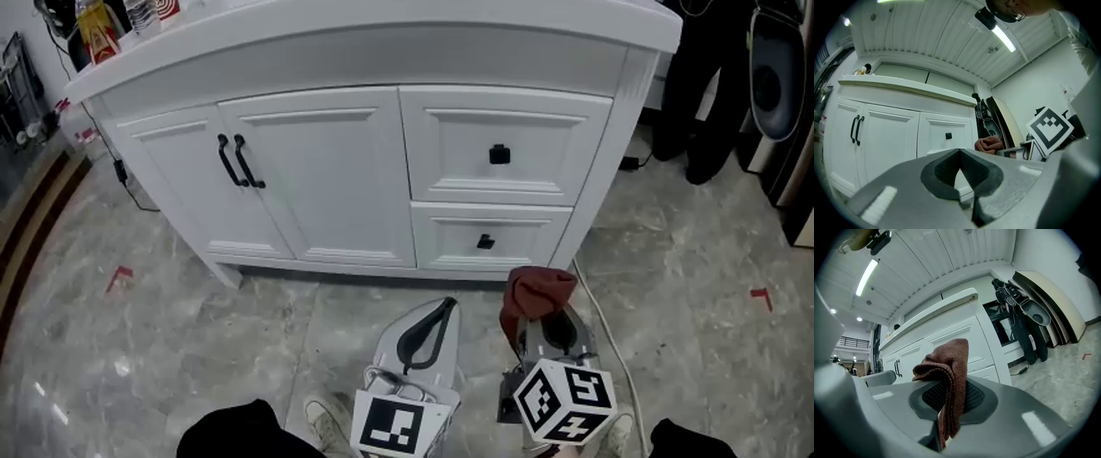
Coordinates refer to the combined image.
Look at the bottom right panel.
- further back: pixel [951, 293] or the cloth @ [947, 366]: pixel [951, 293]
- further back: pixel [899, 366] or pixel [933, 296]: pixel [933, 296]
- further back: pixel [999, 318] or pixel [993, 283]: pixel [999, 318]
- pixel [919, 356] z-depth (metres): 0.35
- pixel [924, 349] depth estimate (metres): 0.34
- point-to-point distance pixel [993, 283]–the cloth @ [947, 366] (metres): 1.63
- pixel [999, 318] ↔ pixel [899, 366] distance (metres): 1.85
